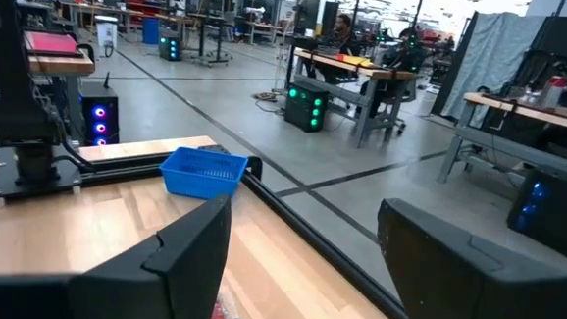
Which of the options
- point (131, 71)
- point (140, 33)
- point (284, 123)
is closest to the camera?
point (284, 123)

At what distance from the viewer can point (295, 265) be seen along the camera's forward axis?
0.49 m

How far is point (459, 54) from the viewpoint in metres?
4.77

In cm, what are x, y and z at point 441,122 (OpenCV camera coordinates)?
(254.1, -60.0, 512.3)

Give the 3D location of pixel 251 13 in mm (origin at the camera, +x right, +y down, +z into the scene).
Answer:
(-562, -2565, 5501)

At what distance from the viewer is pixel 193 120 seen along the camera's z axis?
3413mm

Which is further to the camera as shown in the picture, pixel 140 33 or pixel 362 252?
pixel 140 33

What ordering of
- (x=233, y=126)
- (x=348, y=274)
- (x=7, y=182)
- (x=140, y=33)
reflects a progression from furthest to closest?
1. (x=140, y=33)
2. (x=233, y=126)
3. (x=7, y=182)
4. (x=348, y=274)

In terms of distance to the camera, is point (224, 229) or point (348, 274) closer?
point (224, 229)

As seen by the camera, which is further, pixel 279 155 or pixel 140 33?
pixel 140 33

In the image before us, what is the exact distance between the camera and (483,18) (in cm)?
440.0

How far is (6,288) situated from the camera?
3.3 centimetres

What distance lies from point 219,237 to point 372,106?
3538mm

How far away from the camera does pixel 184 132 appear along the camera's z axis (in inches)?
120.19

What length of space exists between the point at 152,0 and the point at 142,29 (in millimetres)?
651

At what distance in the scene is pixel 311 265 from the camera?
50.0 centimetres

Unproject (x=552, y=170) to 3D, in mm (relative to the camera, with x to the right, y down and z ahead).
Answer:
(1942, 78, 2313)

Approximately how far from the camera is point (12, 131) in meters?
0.49

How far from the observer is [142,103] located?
3634 millimetres

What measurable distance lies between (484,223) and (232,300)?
2.59 meters

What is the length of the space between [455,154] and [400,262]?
3240 millimetres

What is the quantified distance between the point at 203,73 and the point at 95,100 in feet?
10.72

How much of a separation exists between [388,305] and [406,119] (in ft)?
16.18
